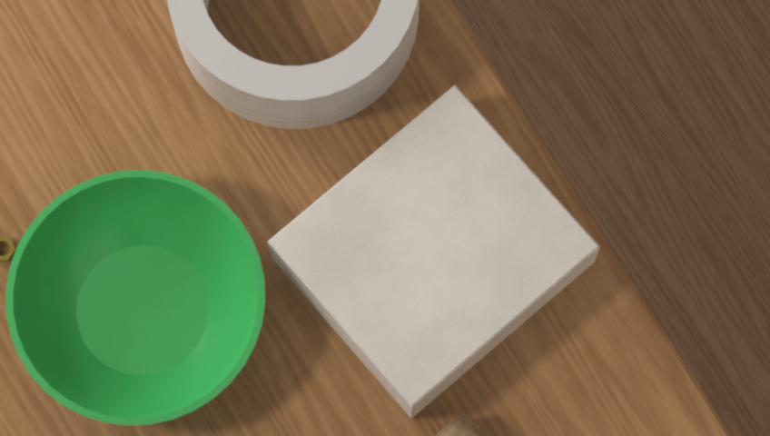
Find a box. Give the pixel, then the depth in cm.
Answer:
(433, 251), 111.3 cm

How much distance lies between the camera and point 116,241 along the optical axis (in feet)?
3.748

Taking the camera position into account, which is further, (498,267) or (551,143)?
(551,143)

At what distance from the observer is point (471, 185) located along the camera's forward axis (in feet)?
3.671

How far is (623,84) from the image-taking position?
2.013 metres

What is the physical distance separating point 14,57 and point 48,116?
0.030m

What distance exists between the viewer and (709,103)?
79.13 inches

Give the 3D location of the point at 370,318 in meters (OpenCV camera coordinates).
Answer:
(-0.006, 0.041, 1.107)

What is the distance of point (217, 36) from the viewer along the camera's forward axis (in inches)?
44.01

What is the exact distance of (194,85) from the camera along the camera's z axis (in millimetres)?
1163

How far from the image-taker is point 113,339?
3.727ft

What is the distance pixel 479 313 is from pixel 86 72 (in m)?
0.202

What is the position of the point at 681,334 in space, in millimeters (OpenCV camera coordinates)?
(214, 84, 1973)

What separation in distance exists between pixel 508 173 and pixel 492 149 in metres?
0.012

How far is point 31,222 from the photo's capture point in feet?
3.776

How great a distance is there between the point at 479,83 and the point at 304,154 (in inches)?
3.18
